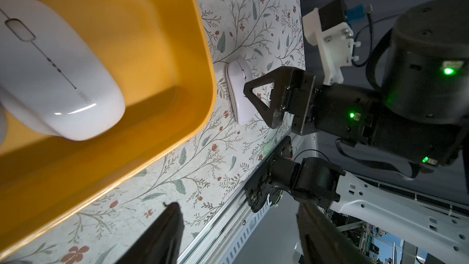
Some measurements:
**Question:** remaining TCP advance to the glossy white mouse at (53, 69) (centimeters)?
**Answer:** 6.2 cm

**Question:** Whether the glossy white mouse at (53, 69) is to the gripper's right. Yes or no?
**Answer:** no

